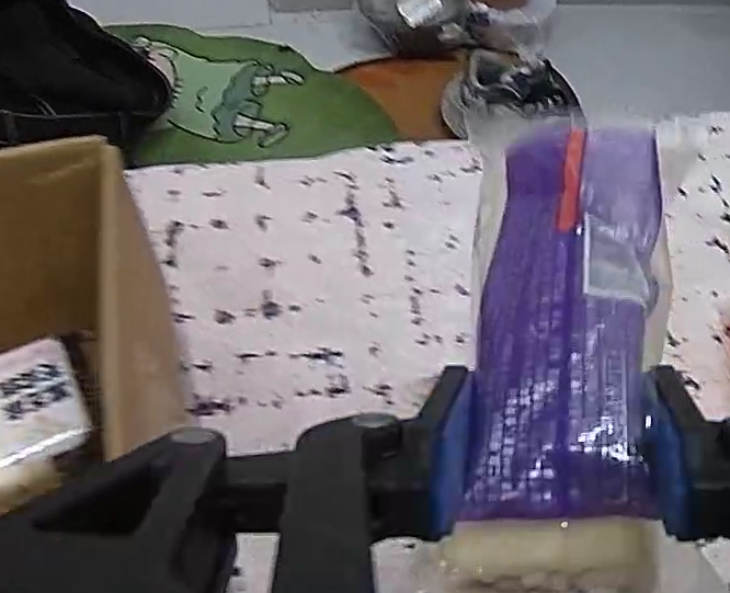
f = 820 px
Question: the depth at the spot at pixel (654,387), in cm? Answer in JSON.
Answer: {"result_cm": 13.1}

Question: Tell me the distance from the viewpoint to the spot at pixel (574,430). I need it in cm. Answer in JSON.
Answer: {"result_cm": 13.3}

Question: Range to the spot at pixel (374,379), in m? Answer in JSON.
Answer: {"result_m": 0.320}

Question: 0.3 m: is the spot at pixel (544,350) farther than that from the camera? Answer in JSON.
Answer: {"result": false}

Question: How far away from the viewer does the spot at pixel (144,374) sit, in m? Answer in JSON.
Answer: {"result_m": 0.230}

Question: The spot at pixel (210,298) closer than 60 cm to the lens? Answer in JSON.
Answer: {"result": true}

